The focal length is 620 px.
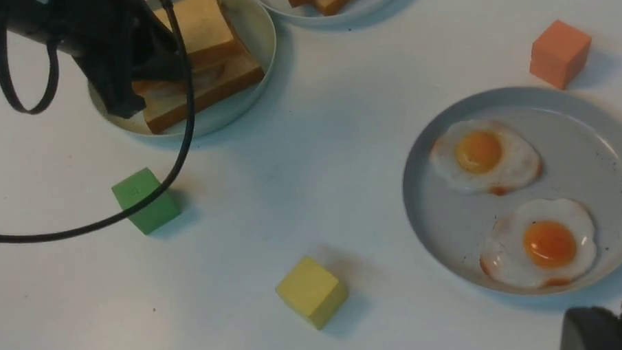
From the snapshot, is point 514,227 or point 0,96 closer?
point 514,227

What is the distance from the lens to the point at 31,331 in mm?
519

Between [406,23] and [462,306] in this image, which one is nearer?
[462,306]

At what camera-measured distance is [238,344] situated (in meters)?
0.473

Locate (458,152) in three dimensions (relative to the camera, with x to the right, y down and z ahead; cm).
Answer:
(12.1, -1.9, 50.6)

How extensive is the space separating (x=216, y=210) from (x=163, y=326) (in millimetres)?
106

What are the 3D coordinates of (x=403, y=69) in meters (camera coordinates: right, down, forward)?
(0.086, -0.098, 0.578)

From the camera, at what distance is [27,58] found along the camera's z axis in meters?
0.691

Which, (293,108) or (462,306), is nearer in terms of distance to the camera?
(462,306)

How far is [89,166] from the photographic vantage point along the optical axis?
59.6cm

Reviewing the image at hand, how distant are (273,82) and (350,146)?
0.362 feet

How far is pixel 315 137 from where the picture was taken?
0.559m

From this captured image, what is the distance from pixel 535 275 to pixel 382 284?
0.372 feet

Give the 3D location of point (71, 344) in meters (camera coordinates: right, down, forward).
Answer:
(-0.188, 0.134, 0.505)

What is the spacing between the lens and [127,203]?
521 mm

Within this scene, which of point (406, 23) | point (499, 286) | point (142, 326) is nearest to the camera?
point (499, 286)

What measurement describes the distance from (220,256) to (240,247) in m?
0.017

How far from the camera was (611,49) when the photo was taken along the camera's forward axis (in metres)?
0.540

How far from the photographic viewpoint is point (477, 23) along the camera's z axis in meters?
0.588

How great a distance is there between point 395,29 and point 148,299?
0.335 m

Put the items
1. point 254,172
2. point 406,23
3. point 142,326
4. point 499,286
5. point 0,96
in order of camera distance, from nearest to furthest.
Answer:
1. point 499,286
2. point 142,326
3. point 254,172
4. point 406,23
5. point 0,96

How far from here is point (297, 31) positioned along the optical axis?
0.631 m

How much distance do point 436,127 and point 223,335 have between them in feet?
0.786
